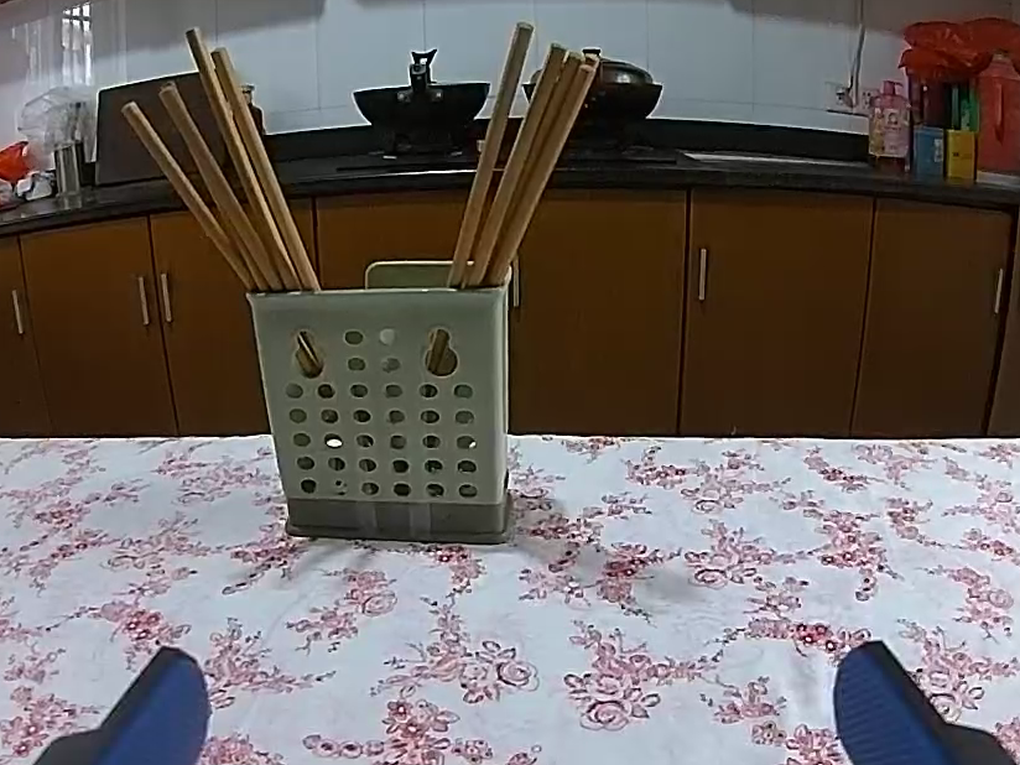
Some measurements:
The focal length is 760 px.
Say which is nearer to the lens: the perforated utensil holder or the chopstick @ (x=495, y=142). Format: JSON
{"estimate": "chopstick"}

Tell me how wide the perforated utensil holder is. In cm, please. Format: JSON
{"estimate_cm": 13.1}

